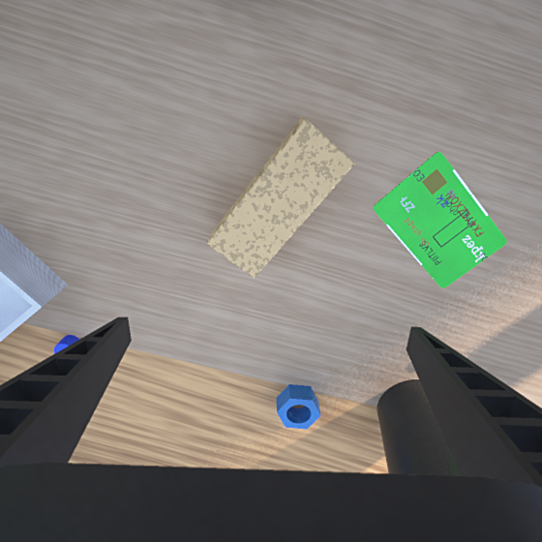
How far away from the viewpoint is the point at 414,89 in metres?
0.216

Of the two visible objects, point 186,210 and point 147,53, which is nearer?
point 147,53

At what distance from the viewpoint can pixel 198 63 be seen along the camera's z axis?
0.212 metres

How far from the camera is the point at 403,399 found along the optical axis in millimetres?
288

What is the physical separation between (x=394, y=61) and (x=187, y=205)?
0.155 metres

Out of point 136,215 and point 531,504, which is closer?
point 531,504

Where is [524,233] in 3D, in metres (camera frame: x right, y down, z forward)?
(0.176, -0.026, 0.252)

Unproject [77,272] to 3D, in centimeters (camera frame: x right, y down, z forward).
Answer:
(-14.3, 0.1, 26.8)

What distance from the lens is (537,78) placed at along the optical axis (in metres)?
0.213

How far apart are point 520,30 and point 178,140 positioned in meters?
0.208

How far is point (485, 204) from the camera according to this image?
0.244 meters

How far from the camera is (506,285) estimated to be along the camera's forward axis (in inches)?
10.56

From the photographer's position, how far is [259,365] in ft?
0.987

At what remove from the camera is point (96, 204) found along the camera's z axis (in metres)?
0.247

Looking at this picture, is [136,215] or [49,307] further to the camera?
[49,307]

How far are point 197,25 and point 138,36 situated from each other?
0.035 m

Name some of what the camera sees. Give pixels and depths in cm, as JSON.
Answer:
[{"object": "card", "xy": [439, 221], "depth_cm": 24.8}, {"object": "box", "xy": [280, 197], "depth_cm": 21.3}, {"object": "nut", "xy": [301, 413], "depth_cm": 31.3}]

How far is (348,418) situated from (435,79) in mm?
271
